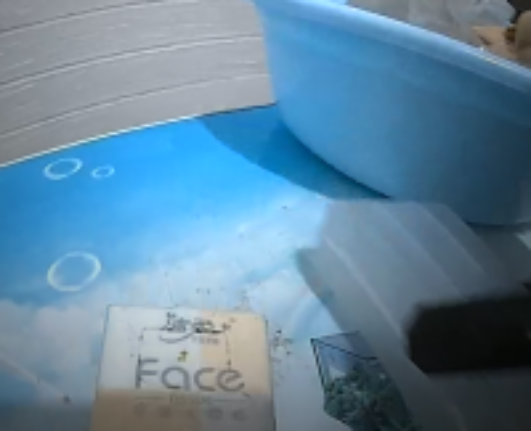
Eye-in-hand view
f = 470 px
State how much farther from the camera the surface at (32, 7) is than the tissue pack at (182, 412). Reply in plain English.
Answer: It's 39.7 centimeters farther away.
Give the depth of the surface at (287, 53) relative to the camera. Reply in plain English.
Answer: Roughly 19.9 centimeters.
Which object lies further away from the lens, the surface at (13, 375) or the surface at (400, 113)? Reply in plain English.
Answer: That's the surface at (400, 113).
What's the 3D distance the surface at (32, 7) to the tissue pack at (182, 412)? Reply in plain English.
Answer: Looks like 57.5 centimeters.
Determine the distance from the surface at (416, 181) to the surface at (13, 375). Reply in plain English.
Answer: Around 17.8 centimeters.
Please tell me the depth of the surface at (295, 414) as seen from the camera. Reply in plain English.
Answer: About 13.4 centimeters.
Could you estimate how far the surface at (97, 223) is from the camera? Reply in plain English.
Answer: The surface at (97, 223) sits about 19.5 centimeters away.
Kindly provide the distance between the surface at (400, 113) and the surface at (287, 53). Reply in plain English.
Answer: It comes to 5.6 centimeters.
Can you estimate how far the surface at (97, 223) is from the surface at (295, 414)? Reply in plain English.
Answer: Roughly 11.9 centimeters in a straight line.
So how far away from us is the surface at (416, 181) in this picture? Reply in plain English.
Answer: Depth: 19.9 centimeters.
